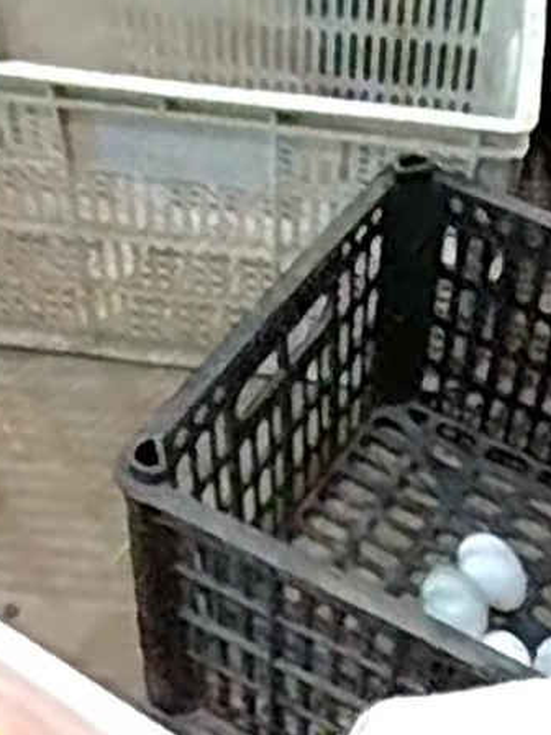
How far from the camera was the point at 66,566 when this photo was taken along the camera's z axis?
0.908 meters

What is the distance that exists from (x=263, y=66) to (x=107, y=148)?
1.051 feet

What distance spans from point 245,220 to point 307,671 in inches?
13.20

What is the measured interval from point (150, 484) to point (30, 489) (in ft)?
1.029

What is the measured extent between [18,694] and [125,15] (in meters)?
0.725

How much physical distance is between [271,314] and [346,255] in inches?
3.18

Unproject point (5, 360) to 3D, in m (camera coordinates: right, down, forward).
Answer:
(-0.204, -0.005, 1.027)

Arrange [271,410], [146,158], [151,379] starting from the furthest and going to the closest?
[151,379] → [146,158] → [271,410]

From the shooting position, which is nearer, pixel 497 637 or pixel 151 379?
pixel 497 637

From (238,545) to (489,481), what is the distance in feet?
1.114

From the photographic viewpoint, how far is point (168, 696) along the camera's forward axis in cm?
81.0

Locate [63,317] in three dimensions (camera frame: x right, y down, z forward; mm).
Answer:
(-160, -38, 1023)

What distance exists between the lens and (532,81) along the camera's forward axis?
2.799 ft

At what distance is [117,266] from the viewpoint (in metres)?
0.966

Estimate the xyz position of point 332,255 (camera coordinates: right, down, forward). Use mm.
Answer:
(35, -67, 791)

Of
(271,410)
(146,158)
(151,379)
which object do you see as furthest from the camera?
(151,379)

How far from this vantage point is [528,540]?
0.903 metres

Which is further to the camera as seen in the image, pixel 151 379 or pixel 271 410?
pixel 151 379

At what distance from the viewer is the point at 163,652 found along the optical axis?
778mm

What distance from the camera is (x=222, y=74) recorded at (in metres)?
1.173

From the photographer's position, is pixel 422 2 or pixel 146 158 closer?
pixel 146 158

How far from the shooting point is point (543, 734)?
1.120 ft

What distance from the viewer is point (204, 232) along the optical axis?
0.925 metres
